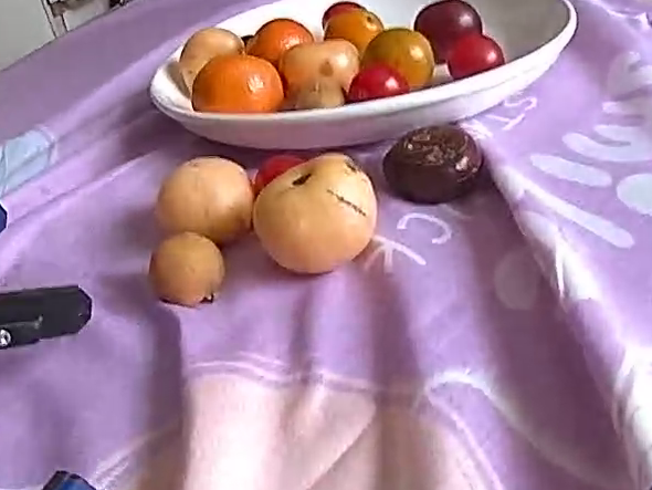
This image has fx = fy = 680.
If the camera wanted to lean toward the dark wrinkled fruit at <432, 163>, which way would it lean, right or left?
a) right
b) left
a
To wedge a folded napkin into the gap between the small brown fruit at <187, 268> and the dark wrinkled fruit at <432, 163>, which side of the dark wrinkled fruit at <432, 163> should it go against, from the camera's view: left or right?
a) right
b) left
b
